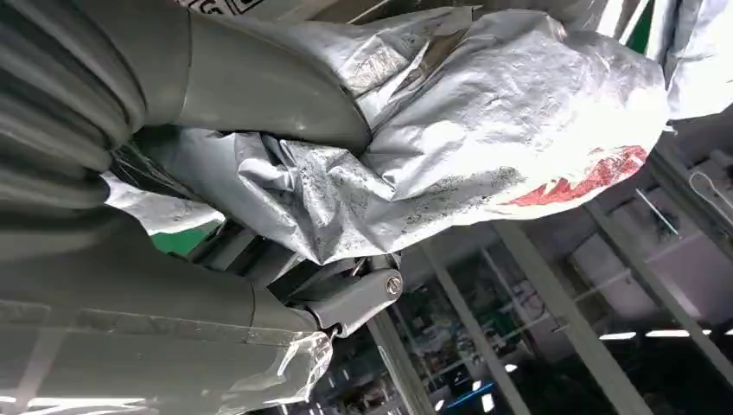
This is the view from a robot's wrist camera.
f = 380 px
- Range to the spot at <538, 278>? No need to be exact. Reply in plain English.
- The spot at <538, 278> sits about 3.0 metres away.
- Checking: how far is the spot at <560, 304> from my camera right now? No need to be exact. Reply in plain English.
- That's 2.9 metres.
